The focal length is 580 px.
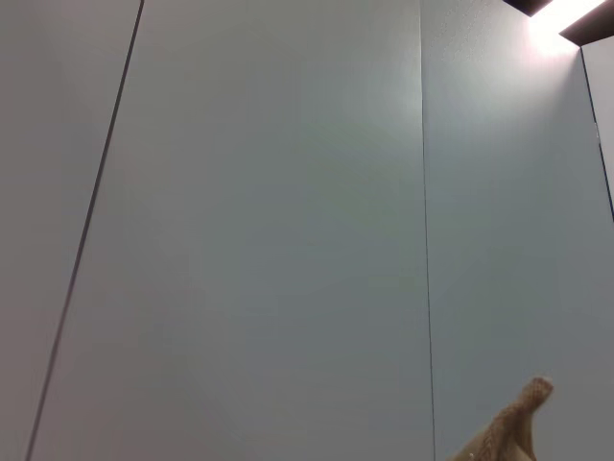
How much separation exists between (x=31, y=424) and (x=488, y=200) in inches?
24.42

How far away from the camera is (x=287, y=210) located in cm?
60.7

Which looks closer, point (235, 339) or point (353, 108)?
point (235, 339)

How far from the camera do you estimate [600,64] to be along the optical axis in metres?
1.102

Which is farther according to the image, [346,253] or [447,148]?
[447,148]

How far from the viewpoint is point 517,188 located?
33.47 inches

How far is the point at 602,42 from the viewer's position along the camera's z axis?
3.652 ft

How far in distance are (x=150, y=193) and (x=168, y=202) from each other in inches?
0.70

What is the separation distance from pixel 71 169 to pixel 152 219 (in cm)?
7.8

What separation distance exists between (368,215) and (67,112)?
1.091ft

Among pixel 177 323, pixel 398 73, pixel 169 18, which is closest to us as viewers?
pixel 177 323

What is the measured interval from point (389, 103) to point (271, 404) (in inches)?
16.80

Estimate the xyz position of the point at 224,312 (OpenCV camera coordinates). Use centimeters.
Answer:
(-6.8, 7.2, 52.5)

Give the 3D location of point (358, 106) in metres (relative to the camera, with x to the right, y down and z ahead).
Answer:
(0.072, -0.158, 0.726)

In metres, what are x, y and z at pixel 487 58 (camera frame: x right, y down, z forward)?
(0.297, -0.278, 0.935)

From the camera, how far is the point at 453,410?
62.6 cm

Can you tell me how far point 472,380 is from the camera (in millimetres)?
658

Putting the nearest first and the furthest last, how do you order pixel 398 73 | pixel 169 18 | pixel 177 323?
pixel 177 323
pixel 169 18
pixel 398 73

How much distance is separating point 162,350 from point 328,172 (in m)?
0.282

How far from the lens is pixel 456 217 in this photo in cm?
75.5

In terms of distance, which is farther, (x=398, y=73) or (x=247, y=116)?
(x=398, y=73)

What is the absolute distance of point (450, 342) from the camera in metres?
0.664

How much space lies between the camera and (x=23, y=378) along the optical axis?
1.380ft
